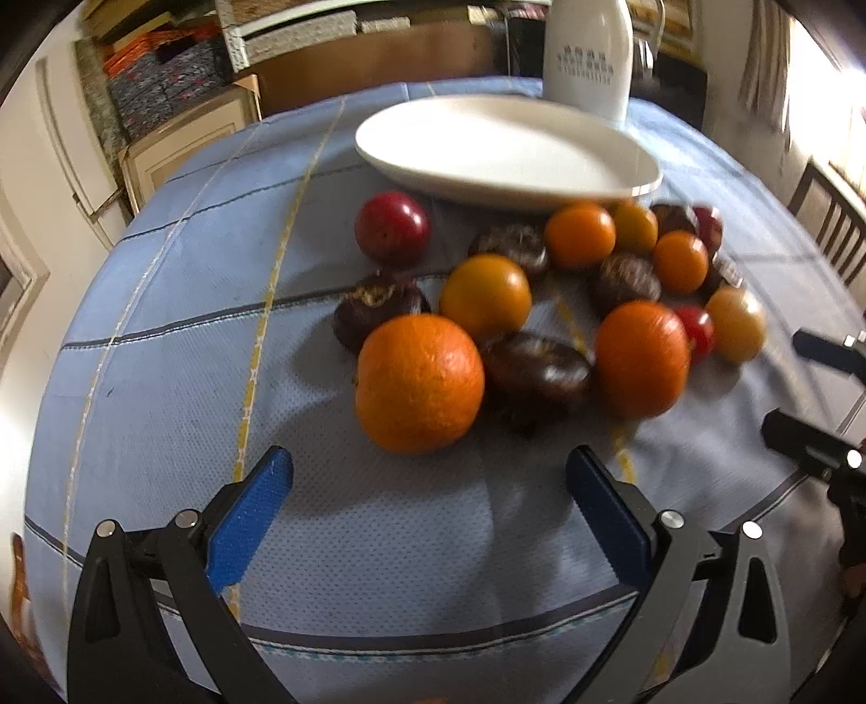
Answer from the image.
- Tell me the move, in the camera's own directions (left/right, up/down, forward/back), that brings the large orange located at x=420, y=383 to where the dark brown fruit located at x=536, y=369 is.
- 1.5 inches right, 0.1 inches up, 0.5 inches forward.
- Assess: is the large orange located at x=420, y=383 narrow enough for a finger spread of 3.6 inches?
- Yes.
